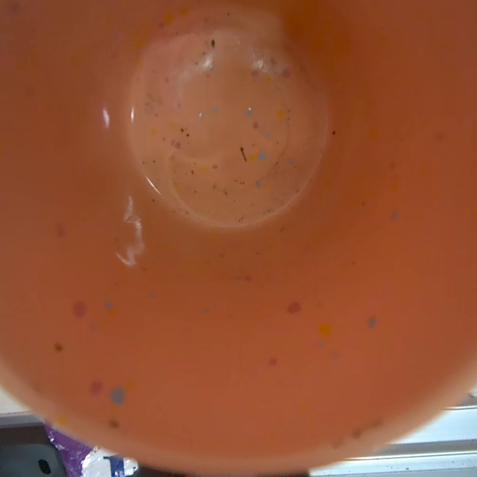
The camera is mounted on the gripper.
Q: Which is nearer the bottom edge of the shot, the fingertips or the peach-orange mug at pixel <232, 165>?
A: the fingertips
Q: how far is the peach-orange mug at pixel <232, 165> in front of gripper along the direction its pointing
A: 5.6 cm
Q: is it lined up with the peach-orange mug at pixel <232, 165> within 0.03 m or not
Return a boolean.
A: false
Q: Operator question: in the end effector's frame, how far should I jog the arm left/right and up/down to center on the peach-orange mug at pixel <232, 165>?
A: 0.4 cm to the right / 4.8 cm up
